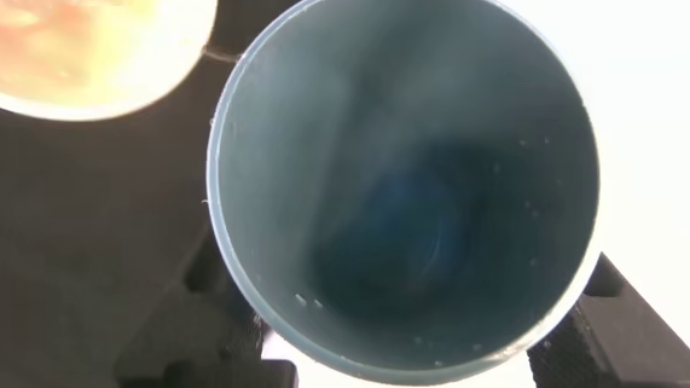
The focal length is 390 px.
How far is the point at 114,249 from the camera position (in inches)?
9.12

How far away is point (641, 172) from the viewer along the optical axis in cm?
36.5

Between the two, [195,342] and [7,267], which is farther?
[7,267]

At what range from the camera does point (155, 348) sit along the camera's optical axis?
0.228 ft

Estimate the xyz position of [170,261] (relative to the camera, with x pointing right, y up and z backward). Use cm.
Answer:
(-11.4, -4.4, -26.1)

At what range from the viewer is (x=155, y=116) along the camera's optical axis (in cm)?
22.3

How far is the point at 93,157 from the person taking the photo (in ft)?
0.680

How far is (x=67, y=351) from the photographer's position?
23.1 centimetres

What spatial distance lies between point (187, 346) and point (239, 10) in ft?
0.722

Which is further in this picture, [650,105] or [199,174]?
[650,105]

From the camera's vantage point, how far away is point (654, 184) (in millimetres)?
362

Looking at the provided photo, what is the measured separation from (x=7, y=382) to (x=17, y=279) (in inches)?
2.37

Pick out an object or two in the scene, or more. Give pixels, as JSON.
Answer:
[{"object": "teal cup", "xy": [404, 113]}, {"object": "water", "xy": [410, 245]}]

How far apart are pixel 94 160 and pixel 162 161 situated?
35mm

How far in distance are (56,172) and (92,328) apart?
10.0 cm

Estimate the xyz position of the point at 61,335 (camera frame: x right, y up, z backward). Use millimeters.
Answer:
(-160, -80, -226)

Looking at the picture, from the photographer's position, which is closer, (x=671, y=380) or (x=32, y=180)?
(x=671, y=380)

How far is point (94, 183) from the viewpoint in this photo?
212 mm
